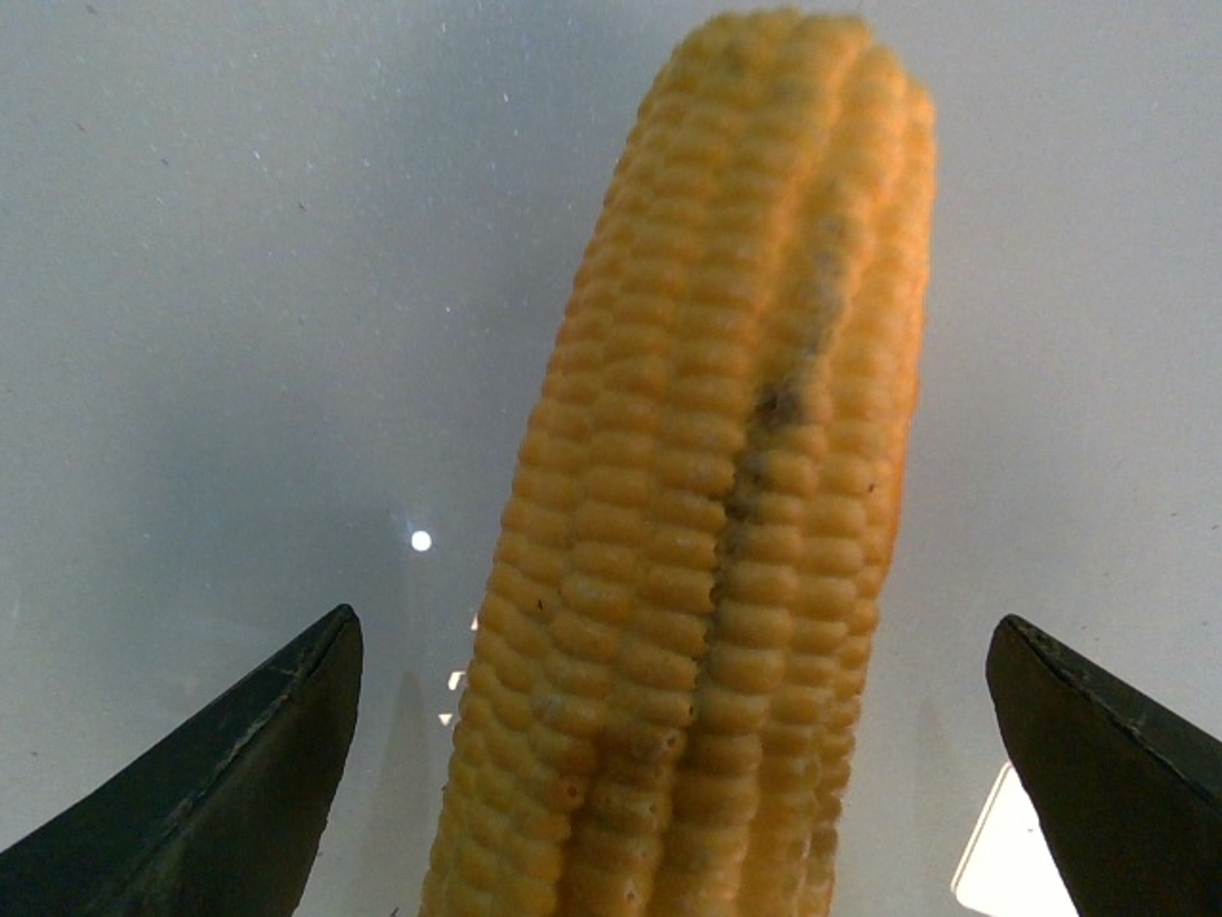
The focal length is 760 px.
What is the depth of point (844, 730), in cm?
7.8
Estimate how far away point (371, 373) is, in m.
0.12
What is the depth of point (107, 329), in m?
0.11
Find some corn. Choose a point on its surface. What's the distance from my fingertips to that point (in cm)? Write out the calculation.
Where the fingertips would meet: at (671, 638), depth ≈ 10.0 cm
Corn: at (659, 707), depth ≈ 7.0 cm
Ahead = object depth − fingertip depth = 7.0 − 10.0 = -3.0 cm
Right of the fingertips ≈ -0.3 cm
Down from the fingertips ≈ 0.0 cm
Total distance = √(ahead² + right² + down²) = √((-3.0)² + (-0.3)² + 0.0²) = 3.0 cm
